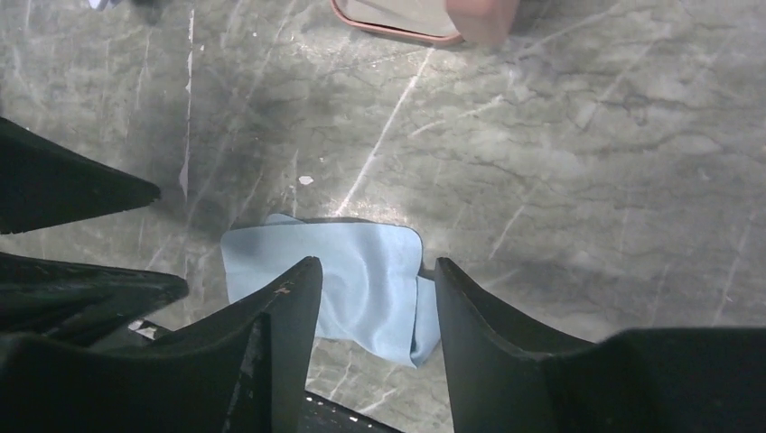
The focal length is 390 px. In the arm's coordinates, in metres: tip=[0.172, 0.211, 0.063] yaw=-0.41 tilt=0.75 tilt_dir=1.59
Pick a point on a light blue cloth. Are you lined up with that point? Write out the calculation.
Light blue cloth: pixel (378, 299)
Where the gripper would land if lowered vertically: (418, 231)
Offset right in the image: about -0.020 m
Offset up in the image: about -0.038 m
Image right, in the arm's axes = (cos(yaw), sin(yaw)) = (cos(-0.41), sin(-0.41)) = (0.917, -0.399)
Image up, in the arm's axes = (-sin(yaw), cos(yaw)) = (0.399, 0.917)
Move = offset right * image right + offset up * image up = -0.020 * (0.917, -0.399) + (-0.038) * (0.399, 0.917) = (-0.034, -0.027) m
Target = tip + move = (0.172, 0.211) + (-0.034, -0.027) = (0.138, 0.184) m
Distance to move = sqrt((-0.034)^2 + (-0.027)^2) = 0.043 m
Lined up (within 0.02 m)? 0.043 >= 0.02, so no
